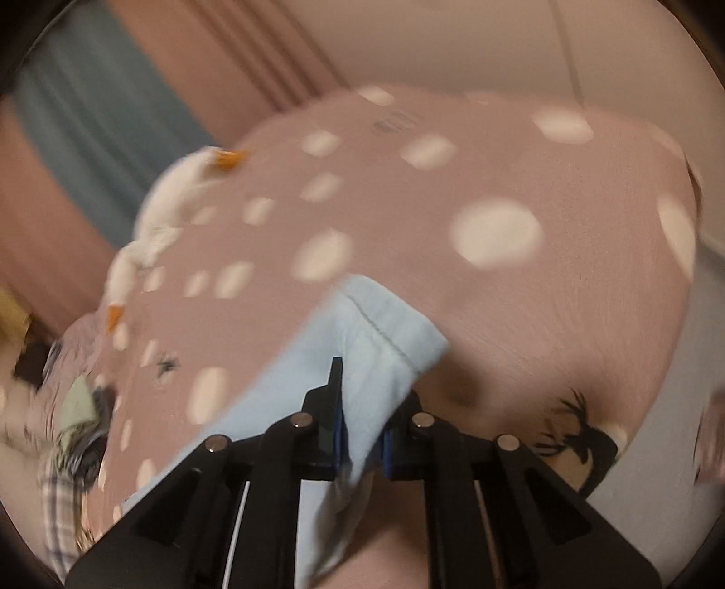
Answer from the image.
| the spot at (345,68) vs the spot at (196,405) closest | the spot at (196,405) |
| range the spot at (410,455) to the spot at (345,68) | 157.5 cm |
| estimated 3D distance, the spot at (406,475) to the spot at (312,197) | 41.1 cm |
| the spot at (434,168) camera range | 28.4 cm |
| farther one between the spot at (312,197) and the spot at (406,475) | the spot at (312,197) |
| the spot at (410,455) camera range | 6.9 cm |
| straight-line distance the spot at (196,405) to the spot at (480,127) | 49.1 cm |
